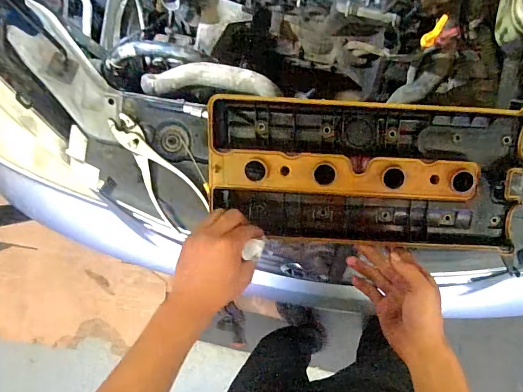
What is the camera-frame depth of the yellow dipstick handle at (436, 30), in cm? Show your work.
Edge pixels: (448, 16), (420, 47)
Real size across the view ≈ 6.5 cm
Size in pixels = √((448 − 420)² + (47 − 16)²) = 42 px
Focal length ≈ 390 px
Depth = focal length × real size / size in pixels = 390 × 6.5 / 42 = 60.4 cm
